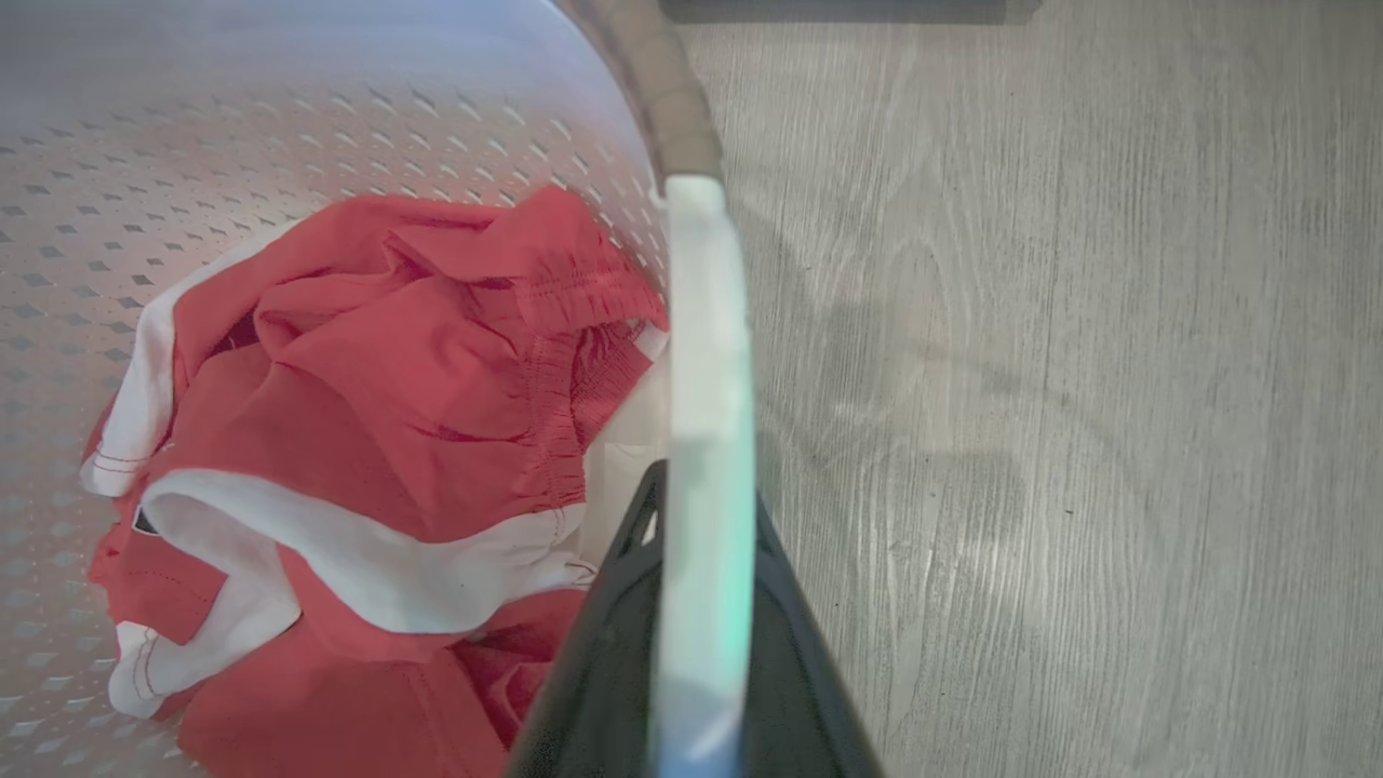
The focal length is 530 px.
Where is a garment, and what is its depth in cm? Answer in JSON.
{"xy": [391, 363], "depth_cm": 17.1}
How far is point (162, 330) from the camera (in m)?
0.19
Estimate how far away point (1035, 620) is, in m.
0.26
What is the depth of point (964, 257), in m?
0.28
